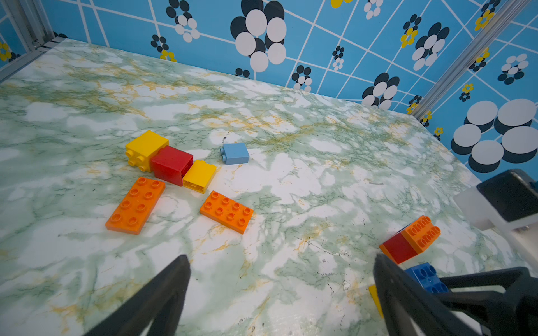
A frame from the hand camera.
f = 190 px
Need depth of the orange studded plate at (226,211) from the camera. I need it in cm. 25.3cm
